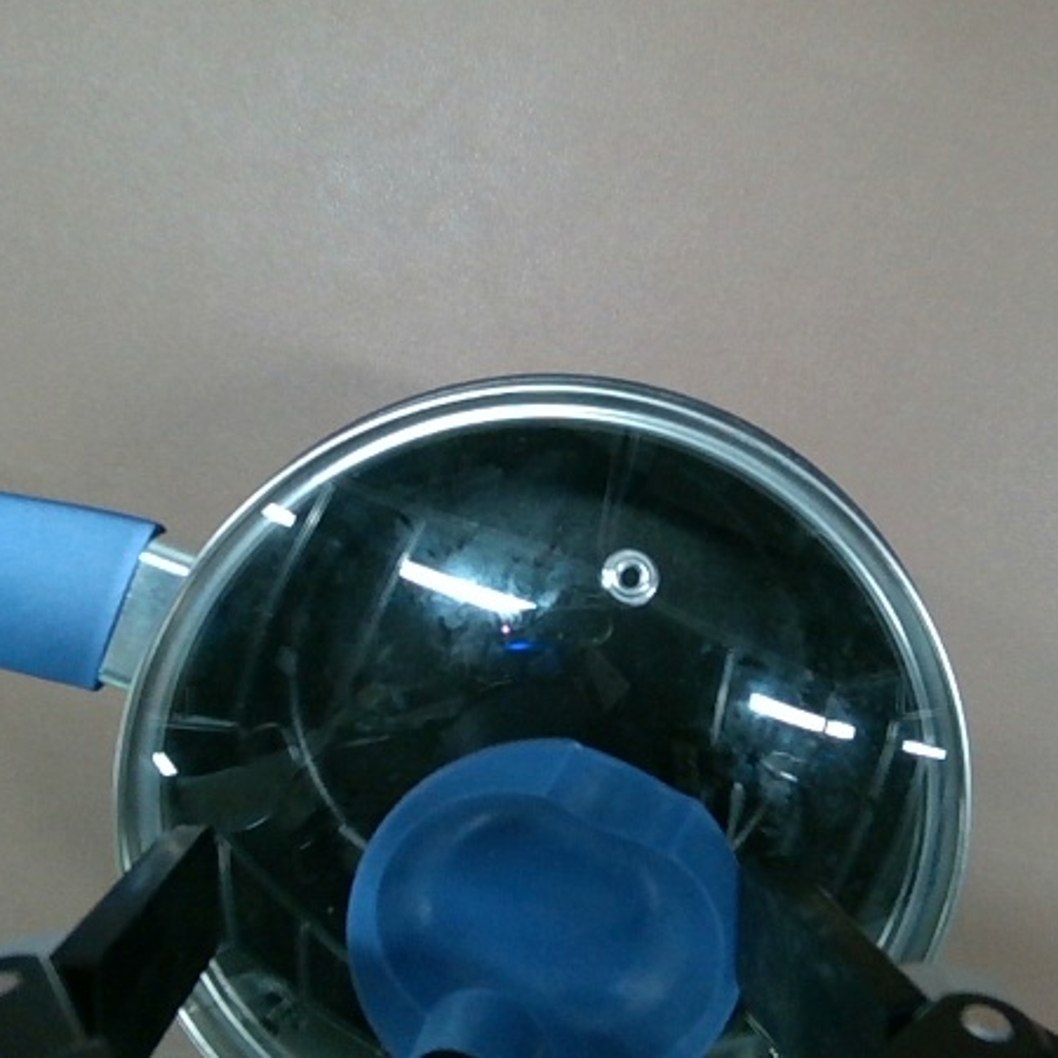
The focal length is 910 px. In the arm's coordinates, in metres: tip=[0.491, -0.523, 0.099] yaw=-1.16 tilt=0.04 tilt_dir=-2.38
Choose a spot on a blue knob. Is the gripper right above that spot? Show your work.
Blue knob: pixel (548, 894)
Where the gripper would land: (486, 848)
Offset right in the picture ≈ 0.010 m
Offset up in the picture ≈ 0.006 m (measured parallel to the ground, though from here the point appears below the landing spot)
Picture right, in the arm's axes = (cos(yaw), sin(yaw)) = (cos(-1.16), sin(-1.16)) = (0.399, -0.917)
Picture up, in the arm's axes = (-sin(yaw), cos(yaw)) = (0.917, 0.399)
Move = offset right × picture right + offset up × picture up = 0.010 × (0.399, -0.917) + 0.006 × (0.917, 0.399) = (0.009, -0.007) m
Target = tip + move = (0.491, -0.523) + (0.009, -0.007) = (0.500, -0.530) m
Distance to move = √(0.009² + (-0.007)²) = 0.011 m
Lined up (within 0.02 m)? 0.011 < 0.02, so yes
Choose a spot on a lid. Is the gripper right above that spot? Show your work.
Lid: pixel (560, 577)
Where the gripper would land: (486, 848)
Offset right in the picture ≈ 0.015 m
Offset up in the picture ≈ 0.046 m
Picture right, in the arm's axes = (cos(yaw), sin(yaw)) = (cos(-1.16), sin(-1.16)) = (0.399, -0.917)
Picture up, in the arm's axes = (-sin(yaw), cos(yaw)) = (0.917, 0.399)
Move = offset right × picture right + offset up × picture up = 0.015 × (0.399, -0.917) + 0.046 × (0.917, 0.399) = (0.048, 0.005) m
Target = tip + move = (0.491, -0.523) + (0.048, 0.005) = (0.539, -0.518) m
Distance to move = √(0.048² + 0.005²) = 0.048 m
Lined up (within 0.02 m)? 0.048 ≥ 0.02, so no
